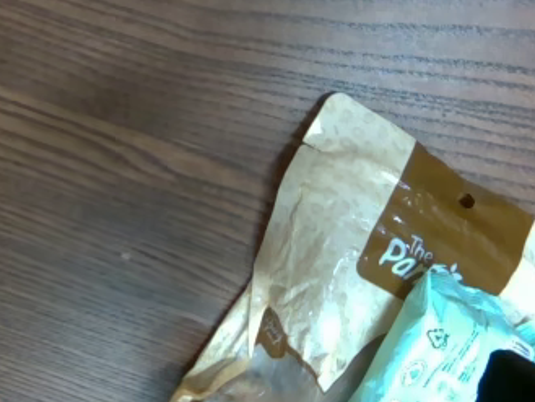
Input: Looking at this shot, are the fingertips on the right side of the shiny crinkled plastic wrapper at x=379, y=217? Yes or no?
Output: No.
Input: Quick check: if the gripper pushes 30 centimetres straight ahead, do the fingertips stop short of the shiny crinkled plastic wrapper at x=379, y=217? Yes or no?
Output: No.
